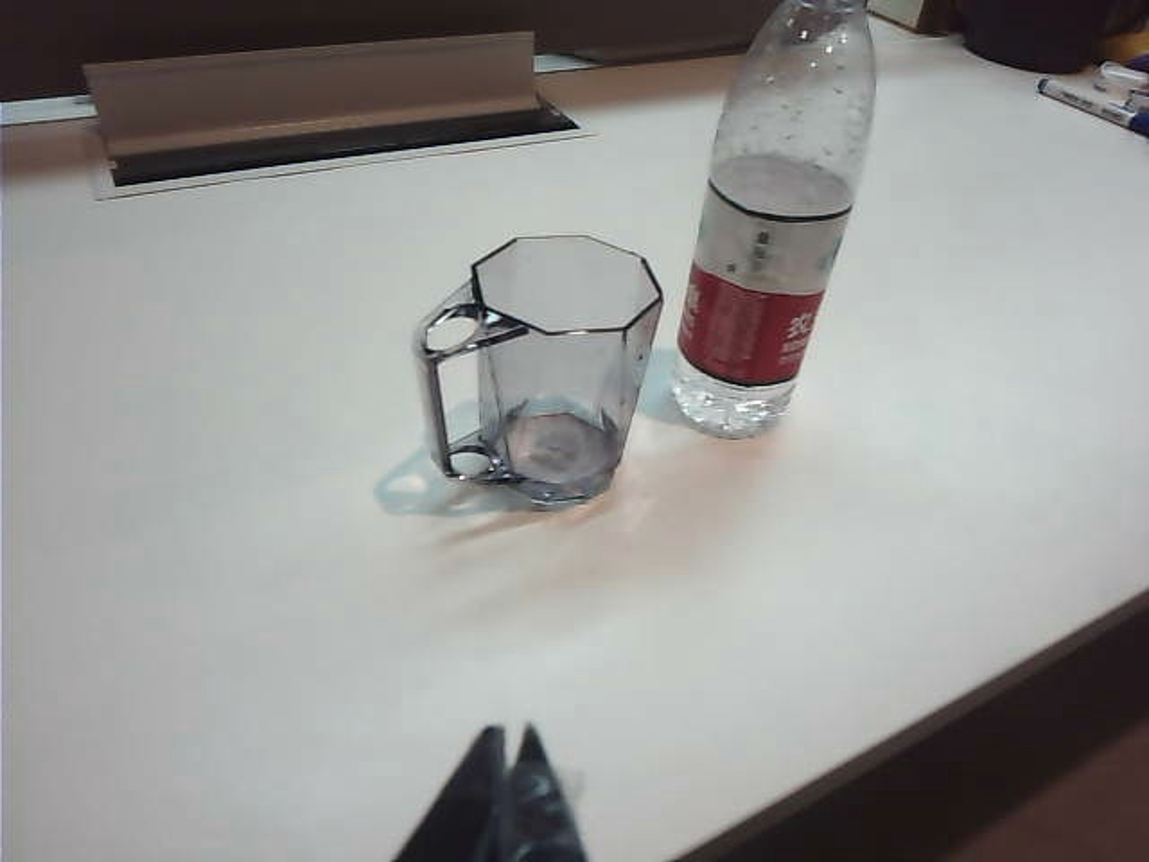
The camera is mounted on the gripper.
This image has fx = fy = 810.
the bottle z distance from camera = 35cm
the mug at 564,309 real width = 10cm
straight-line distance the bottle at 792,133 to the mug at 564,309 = 12cm
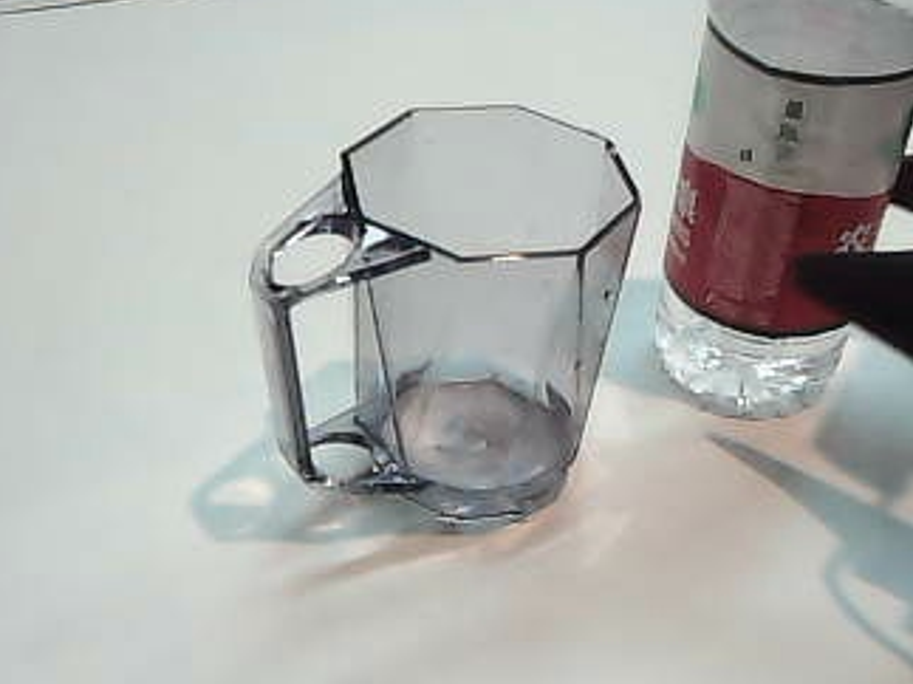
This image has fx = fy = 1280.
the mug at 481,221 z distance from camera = 38cm
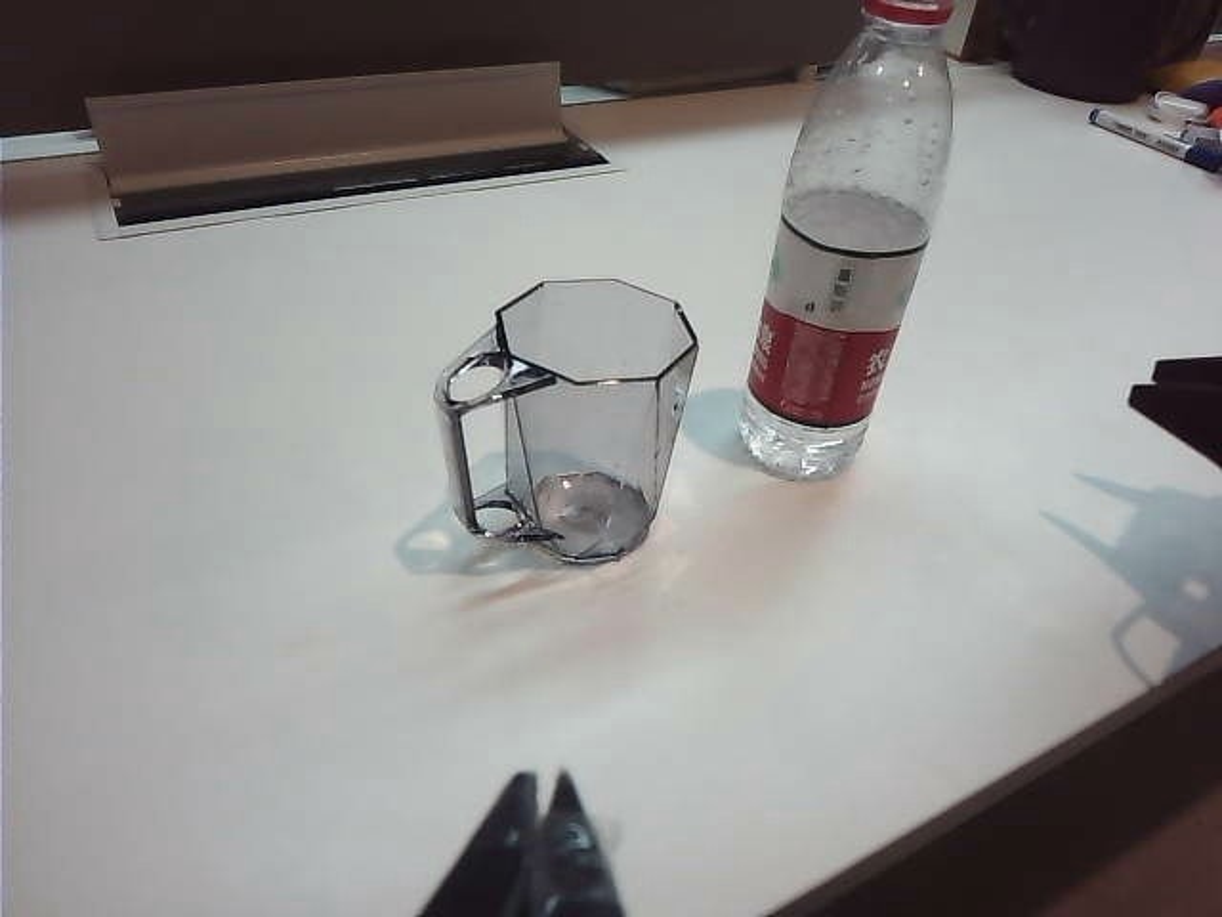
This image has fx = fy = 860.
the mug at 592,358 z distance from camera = 37cm
